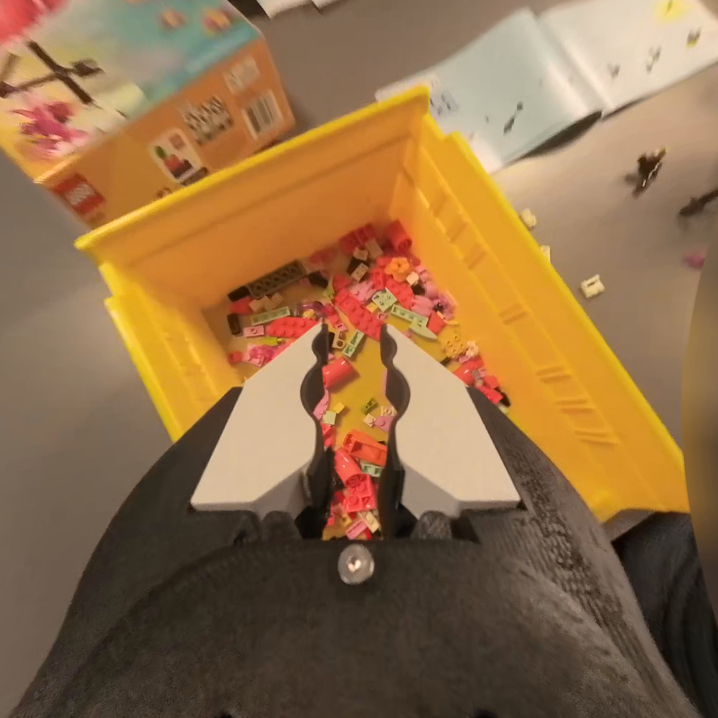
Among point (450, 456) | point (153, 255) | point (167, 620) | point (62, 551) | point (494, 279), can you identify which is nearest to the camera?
point (167, 620)

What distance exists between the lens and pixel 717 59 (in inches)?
12.73

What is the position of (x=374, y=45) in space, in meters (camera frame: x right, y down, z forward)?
(0.015, -0.315, 0.302)

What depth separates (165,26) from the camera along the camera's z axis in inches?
8.53

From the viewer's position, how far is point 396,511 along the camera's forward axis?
0.708 ft

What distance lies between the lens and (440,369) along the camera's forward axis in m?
0.103

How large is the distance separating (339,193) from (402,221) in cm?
6.7

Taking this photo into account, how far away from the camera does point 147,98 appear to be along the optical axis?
0.206 m

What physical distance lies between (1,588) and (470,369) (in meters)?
0.379

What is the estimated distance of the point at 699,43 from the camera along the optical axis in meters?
0.326

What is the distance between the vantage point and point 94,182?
0.680 feet

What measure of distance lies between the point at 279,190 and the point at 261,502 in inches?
7.26

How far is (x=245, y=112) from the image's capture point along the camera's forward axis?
0.243 m

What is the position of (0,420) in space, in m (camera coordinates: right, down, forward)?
(-0.273, 0.047, 0.229)

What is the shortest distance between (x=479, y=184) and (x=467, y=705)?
0.207 metres

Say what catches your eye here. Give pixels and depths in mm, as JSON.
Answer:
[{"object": "yellow bin", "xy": [272, 202], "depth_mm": 191}, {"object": "red curved brick", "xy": [338, 375], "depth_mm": 234}]

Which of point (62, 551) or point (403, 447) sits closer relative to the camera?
point (403, 447)

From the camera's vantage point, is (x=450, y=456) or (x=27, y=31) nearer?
(x=450, y=456)
